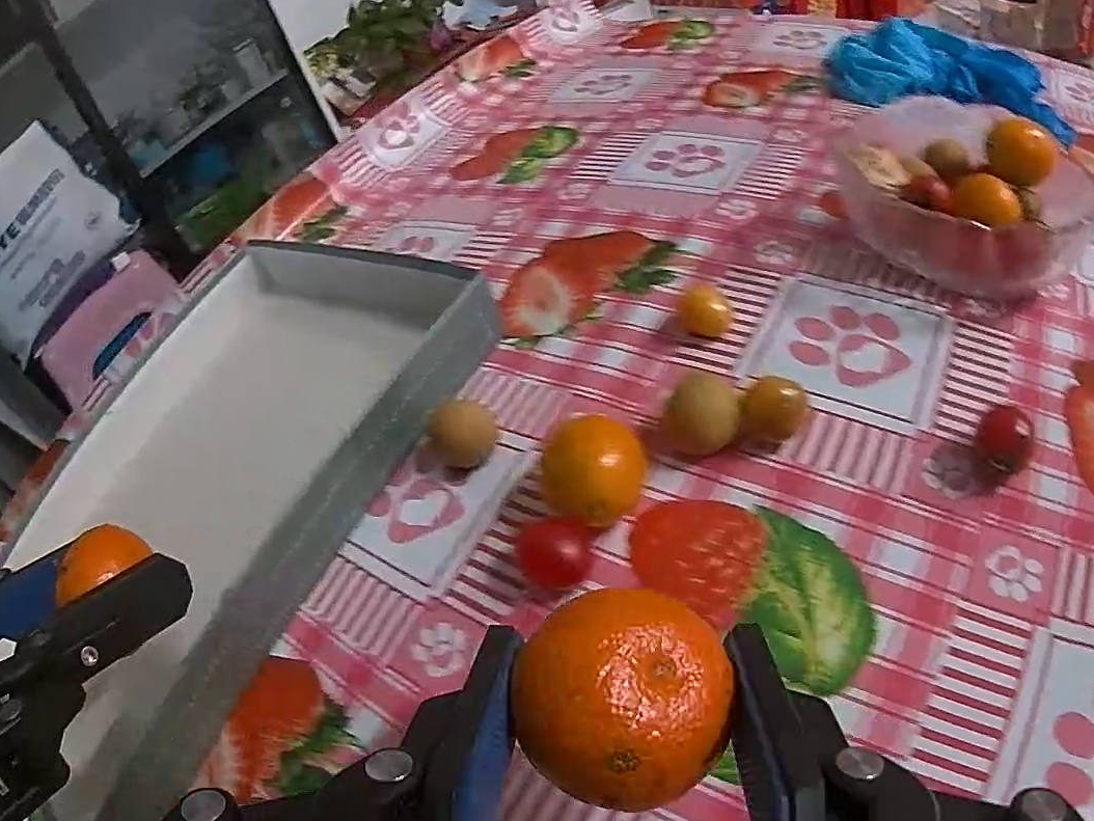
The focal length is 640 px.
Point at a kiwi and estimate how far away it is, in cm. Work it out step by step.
Pixel: (461, 431)
Edges: (440, 465), (482, 403)
Size in pixels = √((482 − 440)² + (465 − 403)²) = 75 px
Actual size ≈ 2.8 cm
Distance from the camera = focal length × actual size ÷ size in pixels = 640 × 2.8 ÷ 75 = 23.9 cm
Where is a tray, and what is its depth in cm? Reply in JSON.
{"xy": [430, 366], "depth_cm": 24.1}
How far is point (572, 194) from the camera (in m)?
0.342
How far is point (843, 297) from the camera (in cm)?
25.1
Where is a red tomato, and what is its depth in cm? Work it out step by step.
Pixel: (555, 550)
Edges: (515, 542), (590, 567)
Size in pixels = √((590 − 515)² + (567 − 542)²) = 79 px
Actual size ≈ 2.4 cm
Distance from the camera = focal length × actual size ÷ size in pixels = 640 × 2.4 ÷ 79 = 19.4 cm
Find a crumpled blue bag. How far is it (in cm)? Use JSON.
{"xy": [933, 66], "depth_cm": 34.4}
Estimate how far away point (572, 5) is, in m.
0.523
